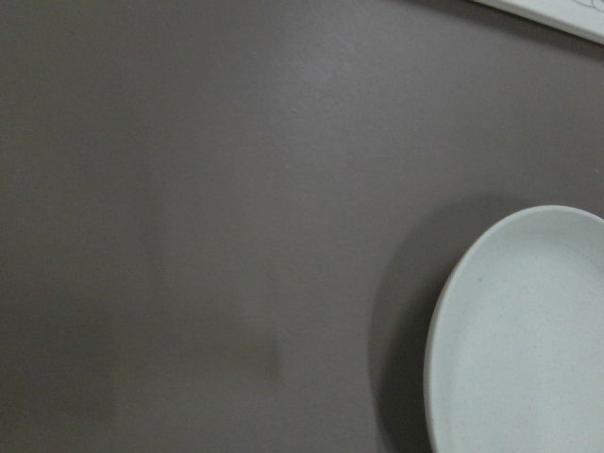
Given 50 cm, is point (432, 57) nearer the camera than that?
Yep.

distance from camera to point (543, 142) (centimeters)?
33.5 cm.

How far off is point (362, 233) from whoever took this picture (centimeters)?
26.8 cm.

